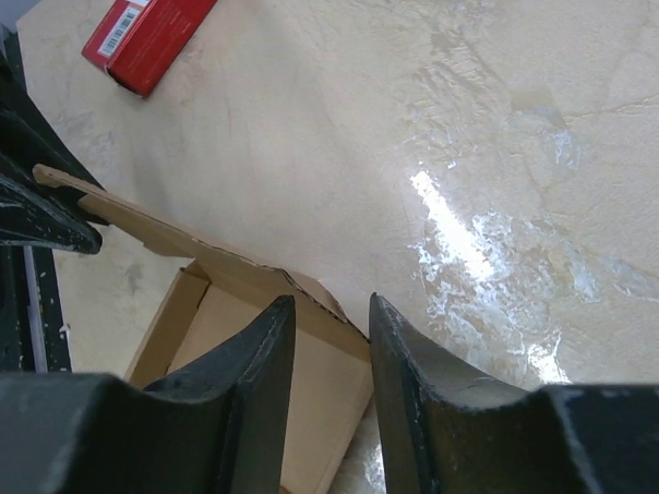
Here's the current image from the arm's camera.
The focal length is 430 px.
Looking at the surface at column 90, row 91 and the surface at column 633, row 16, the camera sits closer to the surface at column 633, row 16.
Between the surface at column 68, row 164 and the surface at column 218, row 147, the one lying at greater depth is the surface at column 218, row 147.
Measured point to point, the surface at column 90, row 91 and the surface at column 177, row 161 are 15 cm apart.
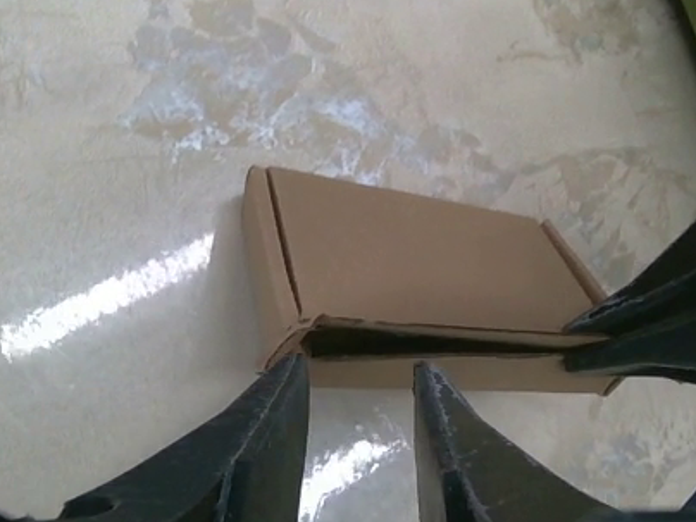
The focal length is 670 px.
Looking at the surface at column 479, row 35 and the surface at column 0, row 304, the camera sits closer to the surface at column 0, row 304.
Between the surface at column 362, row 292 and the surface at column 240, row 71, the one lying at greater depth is the surface at column 240, row 71.
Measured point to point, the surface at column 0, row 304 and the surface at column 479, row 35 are 24 cm apart.
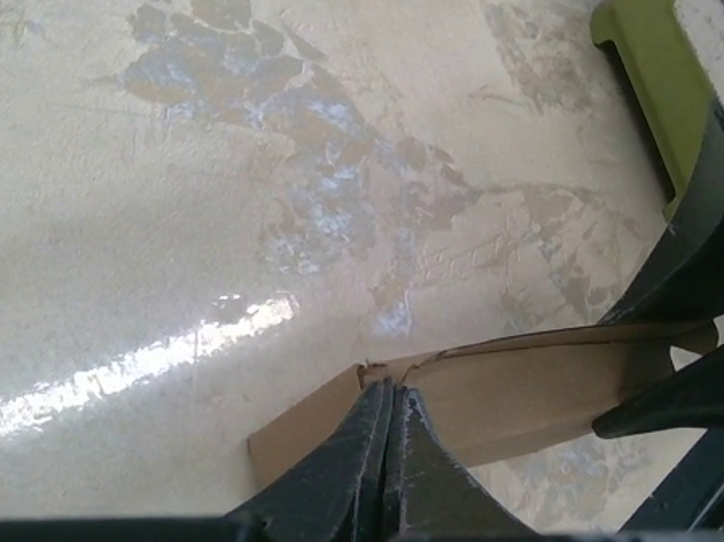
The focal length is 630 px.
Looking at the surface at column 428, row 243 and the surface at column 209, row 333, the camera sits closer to the surface at column 209, row 333.
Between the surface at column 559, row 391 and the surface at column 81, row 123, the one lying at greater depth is the surface at column 81, row 123.
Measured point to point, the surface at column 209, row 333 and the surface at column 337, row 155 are 10 cm apart.
